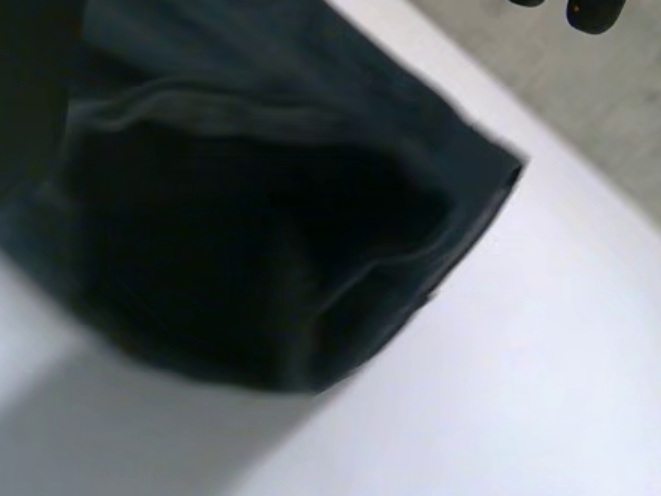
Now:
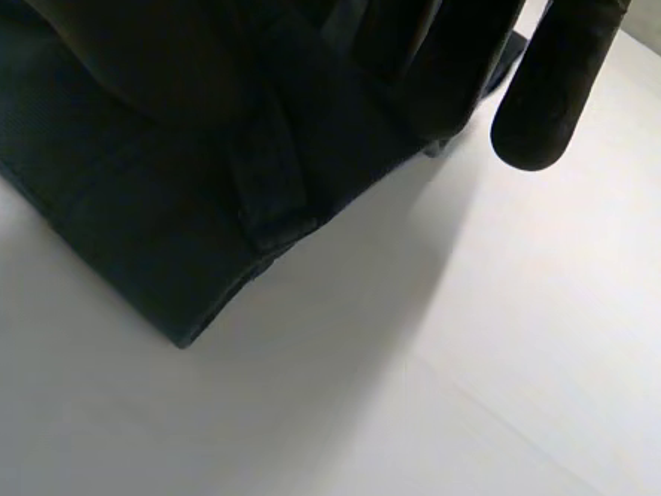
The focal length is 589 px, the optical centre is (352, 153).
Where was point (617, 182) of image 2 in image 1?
[534, 313]
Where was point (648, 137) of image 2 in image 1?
[576, 272]
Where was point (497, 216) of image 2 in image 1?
[427, 339]
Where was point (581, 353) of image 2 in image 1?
[467, 451]
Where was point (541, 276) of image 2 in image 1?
[450, 389]
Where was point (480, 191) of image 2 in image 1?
[418, 317]
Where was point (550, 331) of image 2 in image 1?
[447, 432]
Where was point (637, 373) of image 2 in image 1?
[509, 470]
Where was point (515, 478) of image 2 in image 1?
out of view
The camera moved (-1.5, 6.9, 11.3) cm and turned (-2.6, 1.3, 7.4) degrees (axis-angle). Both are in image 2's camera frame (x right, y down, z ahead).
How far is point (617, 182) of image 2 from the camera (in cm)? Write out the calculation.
Match in image 1: (534, 313)
Lens distortion: small
Corrected for the turn = (534, 313) rotated by (2.6, -1.3, -7.4) degrees = (535, 260)
Shift in x = 535 - 617 = -82 px
Pixels from centre = 535 - 352 = 183 px
Depth = (focal length · move right - pixels from centre · move ahead) / shift = (589 · (-1.5) - 183 · 11.3) / (-82) = (-883.5 - 2067.9) / (-82) = -2951.4 / (-82) = 36.0 cm
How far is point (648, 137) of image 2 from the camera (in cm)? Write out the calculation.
Match in image 1: (576, 272)
Lens distortion: small
Corrected for the turn = (576, 272) rotated by (2.6, -1.3, -7.4) degrees = (571, 215)
Shift in y = 215 - 137 = 78 px
Pixels from centre = 215 - 153 = 62 px
Depth = (focal length · move down - pixels from centre · move ahead) / shift = (589 · 6.9 - 62 · 11.3) / 78 = (4064.1 - 700.6) / 78 = 3363.5 / 78 = 43.1 cm
